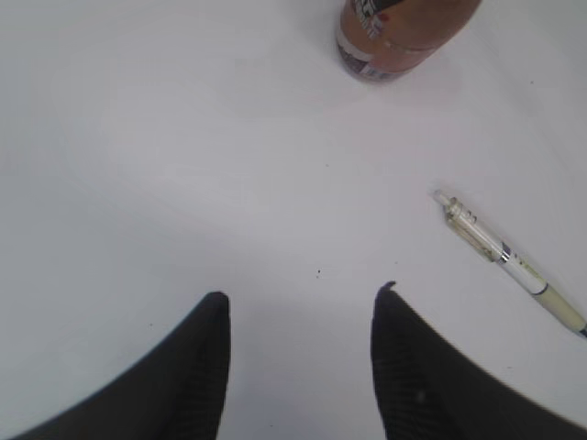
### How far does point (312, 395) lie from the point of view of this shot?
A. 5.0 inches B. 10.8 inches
B. 10.8 inches

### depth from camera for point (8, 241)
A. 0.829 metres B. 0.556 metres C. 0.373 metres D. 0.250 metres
D. 0.250 metres

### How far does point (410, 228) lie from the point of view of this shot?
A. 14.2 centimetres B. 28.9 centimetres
B. 28.9 centimetres

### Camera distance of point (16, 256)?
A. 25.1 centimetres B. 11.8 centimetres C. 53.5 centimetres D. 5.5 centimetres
A. 25.1 centimetres

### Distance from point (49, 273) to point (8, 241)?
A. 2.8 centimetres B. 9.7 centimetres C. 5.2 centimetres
A. 2.8 centimetres

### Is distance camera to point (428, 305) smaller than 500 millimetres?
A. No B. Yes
B. Yes

